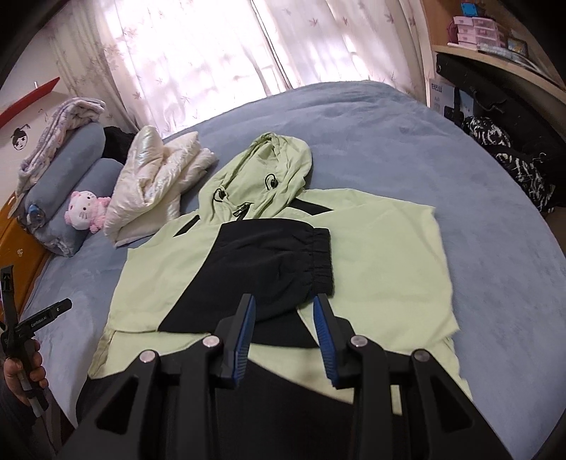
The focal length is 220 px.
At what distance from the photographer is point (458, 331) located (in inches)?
6.41

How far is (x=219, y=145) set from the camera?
0.664 m

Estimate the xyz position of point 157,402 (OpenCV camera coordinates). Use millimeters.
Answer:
(-40, 50, 46)

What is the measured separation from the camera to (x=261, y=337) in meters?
0.232

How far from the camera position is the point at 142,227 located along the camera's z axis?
17.50 inches

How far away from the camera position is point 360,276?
9.78 inches

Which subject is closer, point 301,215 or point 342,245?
point 342,245

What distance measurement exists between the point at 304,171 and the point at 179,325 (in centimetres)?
33.7

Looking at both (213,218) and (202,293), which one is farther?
(213,218)

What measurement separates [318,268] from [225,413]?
0.202m

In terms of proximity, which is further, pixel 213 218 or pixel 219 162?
pixel 219 162

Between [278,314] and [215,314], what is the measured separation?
3.41 inches

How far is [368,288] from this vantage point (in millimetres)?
233

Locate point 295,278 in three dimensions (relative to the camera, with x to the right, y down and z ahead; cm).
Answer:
(1.4, 4.4, 26.7)

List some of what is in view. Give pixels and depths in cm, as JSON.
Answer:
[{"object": "green hooded jacket", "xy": [382, 247], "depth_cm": 26.2}]

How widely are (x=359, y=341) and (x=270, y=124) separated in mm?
745

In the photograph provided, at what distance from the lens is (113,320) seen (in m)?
0.290

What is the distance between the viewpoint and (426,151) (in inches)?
14.53
